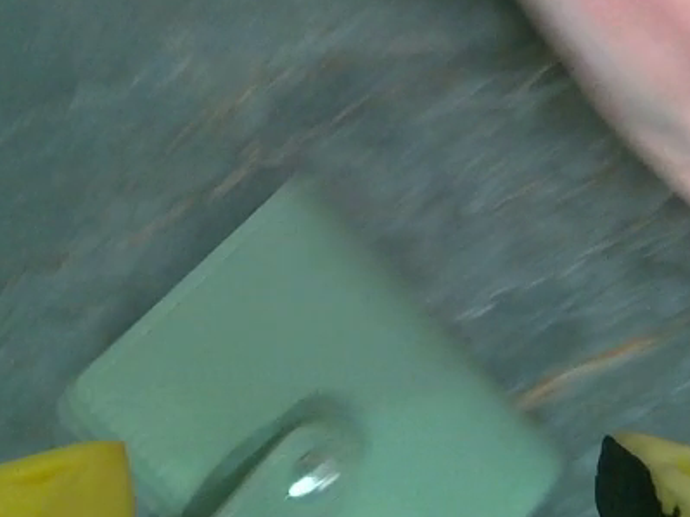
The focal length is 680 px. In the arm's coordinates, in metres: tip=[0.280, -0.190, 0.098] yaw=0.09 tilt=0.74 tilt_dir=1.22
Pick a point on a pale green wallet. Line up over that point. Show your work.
Pale green wallet: pixel (338, 474)
Where the gripper would land: (256, 430)
Gap right in the image ≈ 0.019 m
Gap up in the image ≈ -0.010 m
Image right, in the arm's axes = (cos(yaw), sin(yaw)) = (cos(0.09), sin(0.09)) = (0.996, 0.090)
Image up, in the arm's axes = (-sin(yaw), cos(yaw)) = (-0.090, 0.996)
Move = gap right × image right + gap up × image up = 0.019 × (0.996, 0.090) + (-0.010) × (-0.090, 0.996) = (0.020, -0.008) m
New position = tip + move = (0.280, -0.190) + (0.020, -0.008) = (0.300, -0.198) m
Distance to move = √(0.020² + (-0.008)²) = 0.022 m
Lined up already (within 0.02 m)? 0.022 ≥ 0.02, so no
